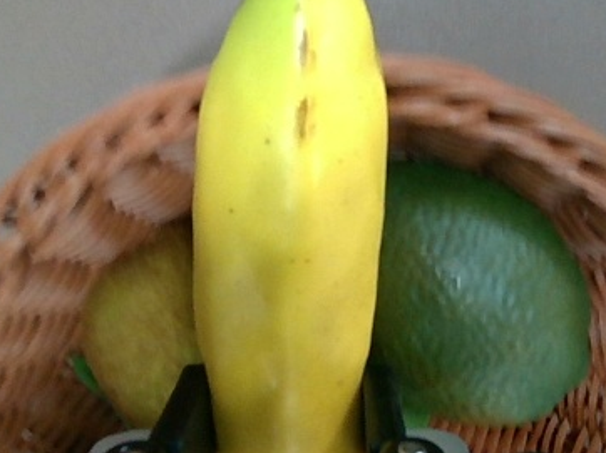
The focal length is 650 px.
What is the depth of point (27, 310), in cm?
17.6
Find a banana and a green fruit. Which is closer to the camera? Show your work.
Banana: pixel (290, 134), depth ≈ 11.8 cm
Green fruit: pixel (484, 298), depth ≈ 15.7 cm
Comparison: 11.8 < 15.7
Closer: banana
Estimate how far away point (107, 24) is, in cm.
21.9
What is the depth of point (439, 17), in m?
0.223
